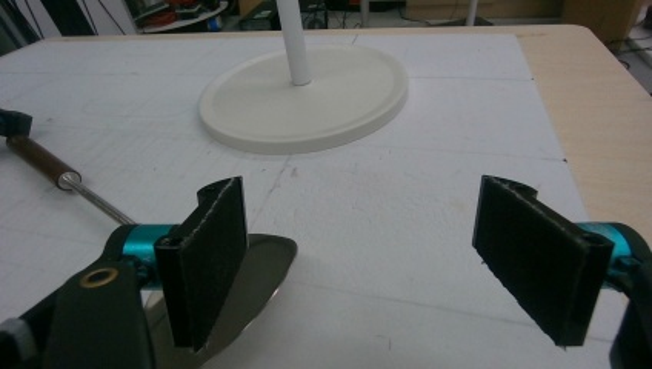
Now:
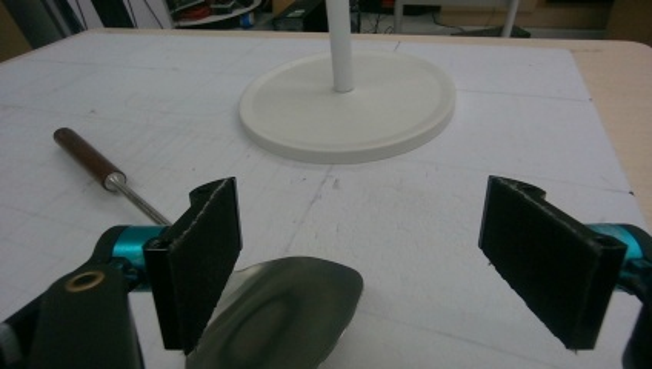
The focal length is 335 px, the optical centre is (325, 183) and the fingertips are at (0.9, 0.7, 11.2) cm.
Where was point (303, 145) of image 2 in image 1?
[261, 137]
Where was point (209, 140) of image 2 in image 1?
[170, 140]
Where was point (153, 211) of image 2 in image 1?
[115, 211]
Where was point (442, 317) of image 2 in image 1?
[391, 285]
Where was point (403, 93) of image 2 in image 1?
[358, 82]
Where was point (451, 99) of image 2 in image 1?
[403, 85]
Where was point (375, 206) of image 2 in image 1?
[331, 190]
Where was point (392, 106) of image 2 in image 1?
[348, 96]
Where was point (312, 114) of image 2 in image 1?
[271, 108]
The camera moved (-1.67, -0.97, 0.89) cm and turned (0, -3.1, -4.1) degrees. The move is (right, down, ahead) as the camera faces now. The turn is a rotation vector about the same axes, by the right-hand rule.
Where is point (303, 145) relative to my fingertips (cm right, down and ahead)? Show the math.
In image 1: (261, 137)
Lens distortion: small
With the camera's turn undone = (261, 137) rotated by (0, 3.1, 4.1) degrees = (283, 134)
Parallax in x = 283 - 303 = -20 px
Pixels from centre = 283 - 325 = -42 px
Depth = (focal length · move right - pixels from centre · move ahead) / parallax = (335 · (-1.67) - (-42) · 0.89) / (-20) = (-559.45 - (-37.38)) / (-20) = -522.07 / (-20) = 26.1 cm
Right of the camera = (x - centre x) · depth / focal length = (303 - 325) · 26.1 / 335 = -1.7 cm
Down from the camera = (y - centre y) · depth / focal length = (145 - 183) · 26.1 / 335 = -3.0 cm
Offset = (right, down, depth) - fingertips = (-1.7, -3.0, 26.1) - (0.9, 0.7, 11.2) = (-2.6, -3.7, 14.9) cm
Between the fingers? no
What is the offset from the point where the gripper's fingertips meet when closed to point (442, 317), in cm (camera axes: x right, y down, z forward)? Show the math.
In image 1: (391, 285)
Lens distortion: small
With the camera's turn undone = (391, 285) rotated by (0, 3.1, 4.1) degrees = (402, 291)
Parallax in x = 402 - 442 = -40 px
Pixels from centre = 402 - 325 = 77 px
Depth = (focal length · move right - pixels from centre · move ahead) / parallax = (335 · (-1.67) - 77 · 0.89) / (-40) = (-559.45 - 68.53) / (-40) = -627.98 / (-40) = 15.7 cm
Right of the camera = (x - centre x) · depth / focal length = (442 - 325) · 15.7 / 335 = 5.5 cm
Down from the camera = (y - centre y) · depth / focal length = (317 - 183) · 15.7 / 335 = 6.3 cm
Offset = (right, down, depth) - fingertips = (5.5, 6.3, 15.7) - (0.9, 0.7, 11.2) = (4.6, 5.6, 4.5) cm
Between the fingers? no
